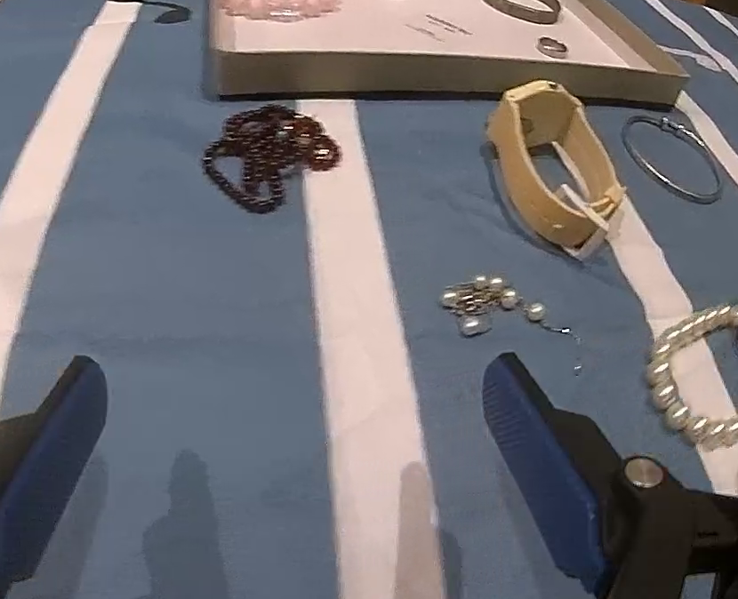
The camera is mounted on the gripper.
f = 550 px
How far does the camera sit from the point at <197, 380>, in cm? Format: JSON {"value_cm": 16.2}
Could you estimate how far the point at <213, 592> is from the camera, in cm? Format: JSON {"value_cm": 12.6}
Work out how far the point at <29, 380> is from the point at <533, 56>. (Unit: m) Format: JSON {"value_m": 0.341}
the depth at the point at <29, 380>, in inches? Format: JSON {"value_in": 5.9}
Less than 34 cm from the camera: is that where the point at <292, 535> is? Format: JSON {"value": true}
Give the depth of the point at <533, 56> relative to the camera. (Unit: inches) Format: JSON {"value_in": 12.9}
